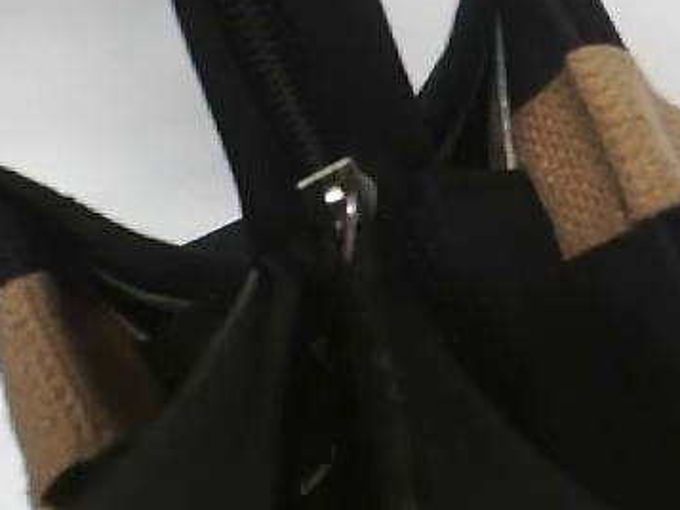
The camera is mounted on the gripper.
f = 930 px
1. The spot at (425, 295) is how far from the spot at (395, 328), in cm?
0.8 centimetres
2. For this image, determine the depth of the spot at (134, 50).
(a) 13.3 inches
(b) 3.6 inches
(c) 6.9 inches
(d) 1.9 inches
a
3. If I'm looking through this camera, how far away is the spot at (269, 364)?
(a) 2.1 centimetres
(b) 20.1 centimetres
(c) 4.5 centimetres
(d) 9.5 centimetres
d
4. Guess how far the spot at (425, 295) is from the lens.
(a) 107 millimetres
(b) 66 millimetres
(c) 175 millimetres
a
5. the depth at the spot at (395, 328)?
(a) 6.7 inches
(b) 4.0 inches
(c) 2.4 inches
b
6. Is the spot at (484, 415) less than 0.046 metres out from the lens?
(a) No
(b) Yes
a
